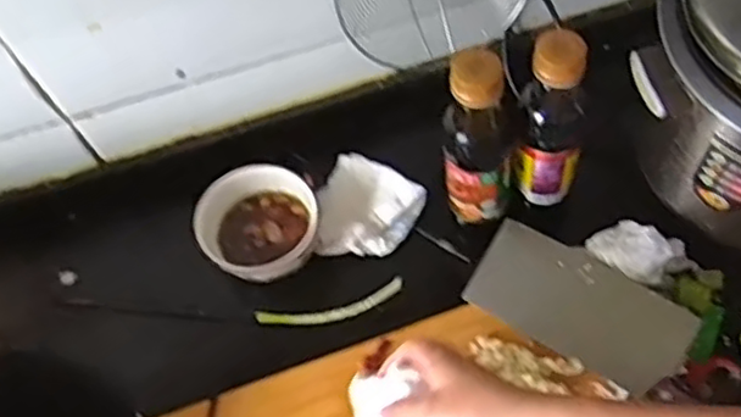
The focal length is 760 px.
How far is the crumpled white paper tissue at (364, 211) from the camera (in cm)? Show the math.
Opposite edges: (316, 198), (426, 198)
True size ≈ 11.6 cm
Size in the image = 426 - 316 = 110 px
Depth = focal length × true size / size in the image = 760 × 11.6 / 110 = 80.1 cm
